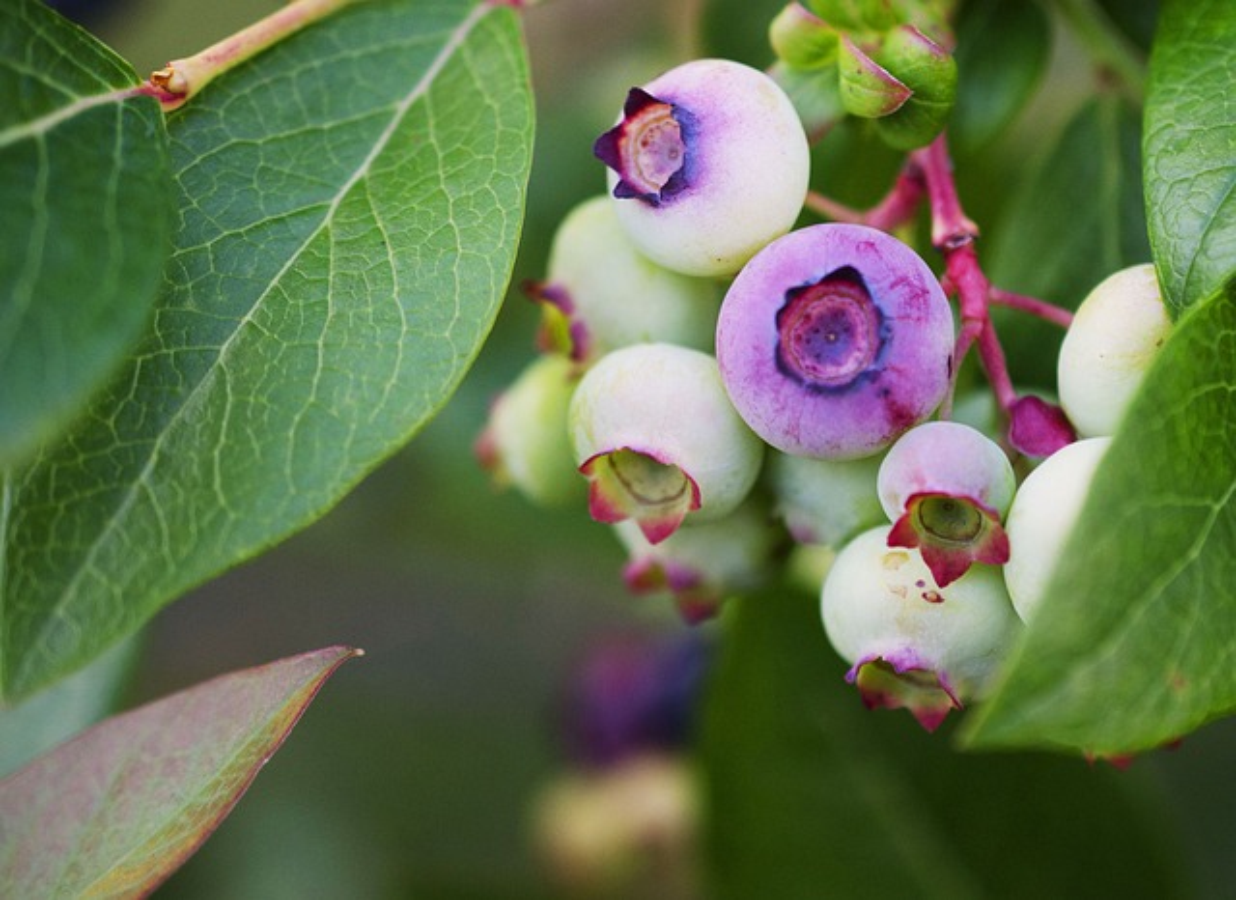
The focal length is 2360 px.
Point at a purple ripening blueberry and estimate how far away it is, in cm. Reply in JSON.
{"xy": [835, 342], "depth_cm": 13.4}
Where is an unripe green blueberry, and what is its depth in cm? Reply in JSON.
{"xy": [707, 167], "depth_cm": 14.0}
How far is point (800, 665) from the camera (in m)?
0.20
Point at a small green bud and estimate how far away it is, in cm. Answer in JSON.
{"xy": [922, 85], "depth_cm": 14.6}
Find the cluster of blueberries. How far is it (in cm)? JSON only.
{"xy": [796, 396], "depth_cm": 13.5}
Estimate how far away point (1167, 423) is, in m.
0.13
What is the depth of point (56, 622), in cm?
13.6
